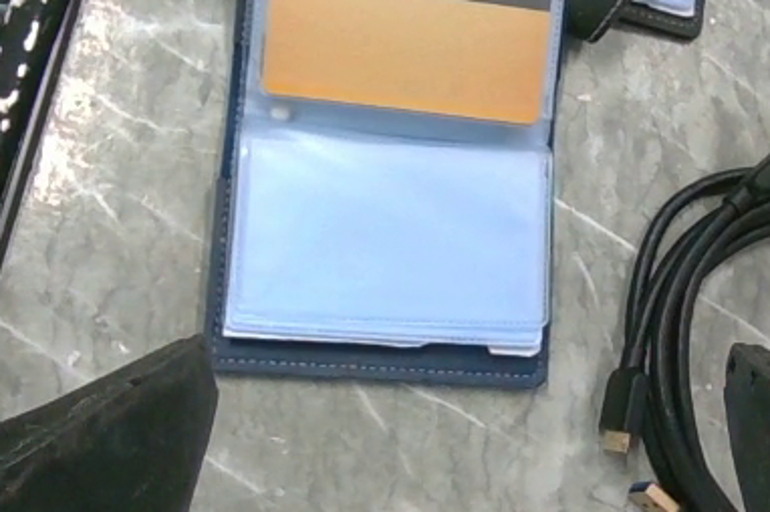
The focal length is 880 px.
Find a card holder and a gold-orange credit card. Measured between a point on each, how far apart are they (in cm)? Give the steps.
Card holder: pixel (383, 186), depth ≈ 26.6 cm
Gold-orange credit card: pixel (408, 29), depth ≈ 26.8 cm
Difference across the image ≈ 4.9 cm
Depth difference = 26.8 - 26.6 = 0.2 cm
Total distance = sqrt(difference across the image^2 + depth difference^2) = sqrt(4.9^2 + 0.2^2) = 4.9 cm
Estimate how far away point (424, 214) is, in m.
0.266
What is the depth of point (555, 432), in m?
0.279
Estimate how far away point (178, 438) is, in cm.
13.3
